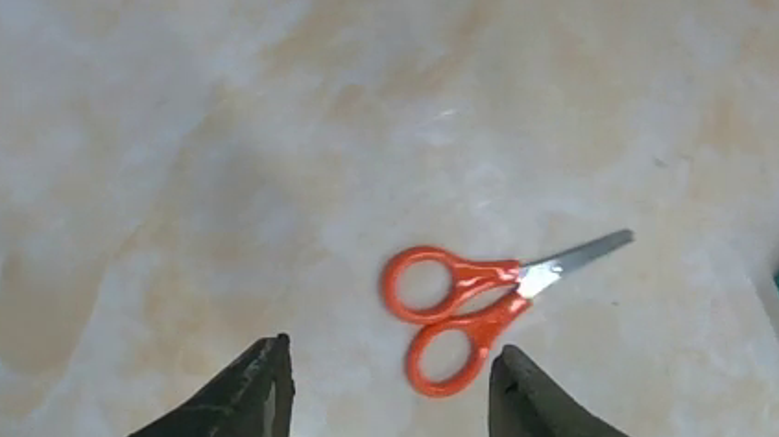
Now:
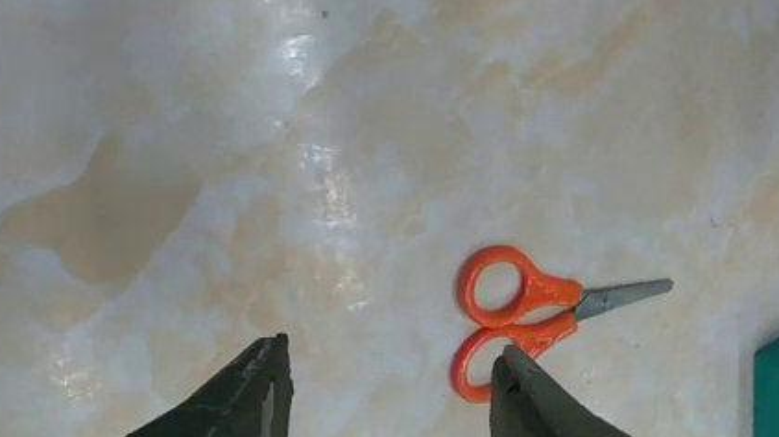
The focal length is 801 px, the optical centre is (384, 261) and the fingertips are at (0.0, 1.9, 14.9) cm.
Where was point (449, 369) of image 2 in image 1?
[403, 372]
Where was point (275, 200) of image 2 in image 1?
[173, 266]
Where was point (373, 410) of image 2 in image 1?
[337, 424]
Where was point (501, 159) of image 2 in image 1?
[383, 170]
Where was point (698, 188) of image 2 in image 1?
[624, 134]
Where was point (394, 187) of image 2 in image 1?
[283, 224]
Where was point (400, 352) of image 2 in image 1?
[346, 367]
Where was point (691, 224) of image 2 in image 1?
[631, 169]
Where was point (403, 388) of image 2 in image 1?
[360, 399]
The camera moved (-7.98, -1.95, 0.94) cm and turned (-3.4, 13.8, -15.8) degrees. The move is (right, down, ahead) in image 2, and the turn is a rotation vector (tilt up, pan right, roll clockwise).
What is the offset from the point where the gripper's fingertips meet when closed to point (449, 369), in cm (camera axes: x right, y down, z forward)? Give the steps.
In image 1: (403, 372)
Lens distortion: small
With the camera's turn undone = (403, 372) rotated by (3.4, -13.8, 15.8) degrees = (185, 301)
Shift in x = 185 - 449 = -264 px
Pixels from centre = 185 - 384 = -199 px
Depth = (focal length × move right - pixels from centre × move ahead) / shift = (801 × (-7.98) - (-199) × 0.94) / (-264) = (-6391.98 - (-187.06)) / (-264) = -6204.92 / (-264) = 23.5 cm
Right of the camera = (x - centre x) × depth / focal length = (449 - 384) × 23.5 / 801 = 1.9 cm
Down from the camera = (y - centre y) × depth / focal length = (369 - 261) × 23.5 / 801 = 3.2 cm
From the fingertips = (right, down, depth) - fingertips = (1.9, 3.2, 23.5) - (0.0, 1.9, 14.9) = (1.9, 1.3, 8.6) cm
Is that point where the fingertips would close? no
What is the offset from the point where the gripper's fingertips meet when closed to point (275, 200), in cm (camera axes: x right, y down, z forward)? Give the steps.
In image 1: (173, 266)
Lens distortion: small
With the camera's turn undone = (173, 266) rotated by (3.4, -13.8, 15.8) degrees = (-36, 125)
Shift in x = -36 - 275 = -311 px
Pixels from centre = -36 - 384 = -420 px
Depth = (focal length × move right - pixels from centre × move ahead) / shift = (801 × (-7.98) - (-420) × 0.94) / (-311) = (-6391.98 - (-394.8)) / (-311) = -5997.18 / (-311) = 19.3 cm
Right of the camera = (x - centre x) × depth / focal length = (275 - 384) × 19.3 / 801 = -2.6 cm
Down from the camera = (y - centre y) × depth / focal length = (200 - 261) × 19.3 / 801 = -1.5 cm
From the fingertips = (right, down, depth) - fingertips = (-2.6, -1.5, 19.3) - (0.0, 1.9, 14.9) = (-2.6, -3.4, 4.4) cm
Is that point where the fingertips would close? no
